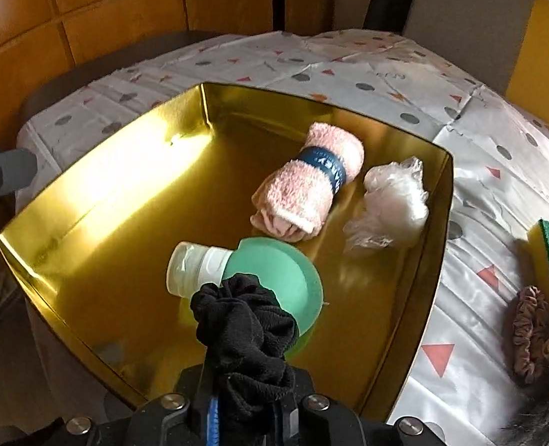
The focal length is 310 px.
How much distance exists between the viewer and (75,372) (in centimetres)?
15.6

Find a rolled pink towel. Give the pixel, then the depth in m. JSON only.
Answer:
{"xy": [306, 184], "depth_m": 0.210}

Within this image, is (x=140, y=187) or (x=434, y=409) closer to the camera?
(x=434, y=409)

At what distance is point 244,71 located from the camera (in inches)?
18.44

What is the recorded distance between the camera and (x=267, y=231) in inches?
8.69

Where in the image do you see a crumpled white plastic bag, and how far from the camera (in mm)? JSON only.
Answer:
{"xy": [391, 204], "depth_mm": 201}

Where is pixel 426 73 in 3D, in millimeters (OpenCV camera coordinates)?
(295, -292, 489)

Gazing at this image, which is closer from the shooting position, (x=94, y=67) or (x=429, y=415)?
(x=429, y=415)

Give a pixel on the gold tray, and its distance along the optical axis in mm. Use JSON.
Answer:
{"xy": [124, 212], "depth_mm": 247}

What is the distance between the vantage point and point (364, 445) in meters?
0.058

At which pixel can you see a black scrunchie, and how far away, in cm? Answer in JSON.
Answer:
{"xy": [249, 328], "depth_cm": 8.8}

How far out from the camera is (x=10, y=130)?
0.599m

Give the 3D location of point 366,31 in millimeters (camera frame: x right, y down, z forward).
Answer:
(275, -555, 731)

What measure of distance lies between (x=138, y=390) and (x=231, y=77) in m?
0.449

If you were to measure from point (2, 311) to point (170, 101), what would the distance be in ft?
1.974

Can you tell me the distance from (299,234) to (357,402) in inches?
4.59

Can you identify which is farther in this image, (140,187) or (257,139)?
(257,139)

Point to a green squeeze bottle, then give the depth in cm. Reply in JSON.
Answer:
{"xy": [274, 272], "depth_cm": 17.3}

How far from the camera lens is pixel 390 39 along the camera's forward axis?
0.686m

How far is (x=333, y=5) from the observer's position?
1183 mm

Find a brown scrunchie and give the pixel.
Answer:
(529, 332)

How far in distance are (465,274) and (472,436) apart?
12.6 cm

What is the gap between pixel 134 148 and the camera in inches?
10.83
